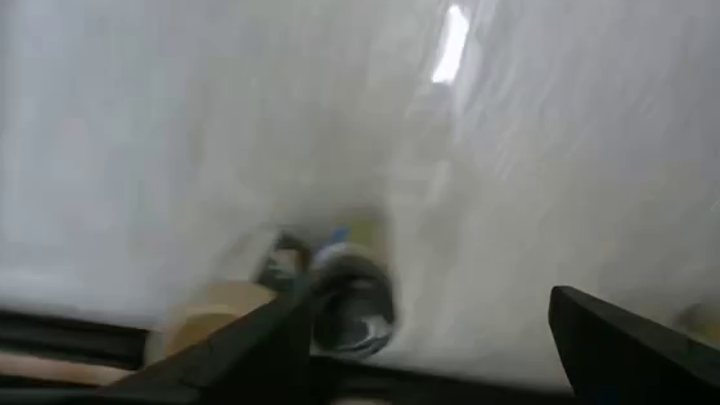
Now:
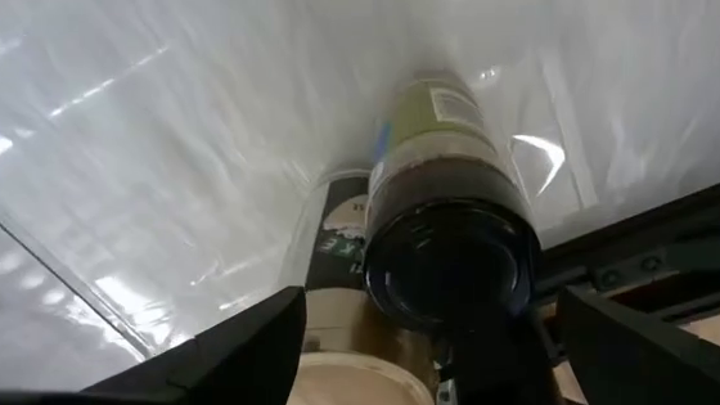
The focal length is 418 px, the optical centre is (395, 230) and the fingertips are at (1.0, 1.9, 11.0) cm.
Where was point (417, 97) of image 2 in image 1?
[366, 225]
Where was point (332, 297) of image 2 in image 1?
[255, 287]
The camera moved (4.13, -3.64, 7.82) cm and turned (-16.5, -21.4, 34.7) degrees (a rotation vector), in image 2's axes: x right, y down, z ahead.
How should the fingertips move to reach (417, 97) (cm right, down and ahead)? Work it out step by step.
In image 1: (366, 225)
Lens distortion: small
Corrected for the turn = (366, 225) rotated by (16.5, 21.4, -34.7) degrees = (483, 74)
Shift in x = 483 - 417 = 66 px
Pixels from centre = 483 - 395 = 88 px
Depth = (focal length * move right - pixels from centre * move ahead) / shift = (418 * 4.13 - 88 * 7.82) / 66 = (1726.34 - 688.16) / 66 = 1038.18 / 66 = 15.7 cm
Right of the camera = (x - centre x) * depth / focal length = (417 - 395) * 15.7 / 418 = 0.8 cm
Down from the camera = (y - centre y) * depth / focal length = (97 - 230) * 15.7 / 418 = -5.0 cm
Offset = (right, down, depth) - fingertips = (0.8, -5.0, 15.7) - (1.0, 1.9, 11.0) = (-0.2, -6.9, 4.7) cm
Between the fingers? no
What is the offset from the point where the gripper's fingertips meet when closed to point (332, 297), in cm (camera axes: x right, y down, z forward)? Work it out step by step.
In image 1: (255, 287)
Lens distortion: small
Corrected for the turn = (255, 287) rotated by (16.5, 21.4, -34.7) degrees = (428, 193)
Shift in y = 193 - 297 = -104 px
Pixels from centre = 193 - 230 = -37 px
Depth = (focal length * move down - pixels from centre * move ahead) / shift = (418 * (-3.64) - (-37) * 7.82) / (-104) = (-1521.52 - (-289.34)) / (-104) = -1232.18 / (-104) = 11.8 cm
Right of the camera = (x - centre x) * depth / focal length = (332 - 395) * 11.8 / 418 = -1.8 cm
Down from the camera = (y - centre y) * depth / focal length = (297 - 230) * 11.8 / 418 = 1.9 cm
Offset = (right, down, depth) - fingertips = (-1.8, 1.9, 11.8) - (1.0, 1.9, 11.0) = (-2.8, 0.0, 0.8) cm
Between the fingers? maybe
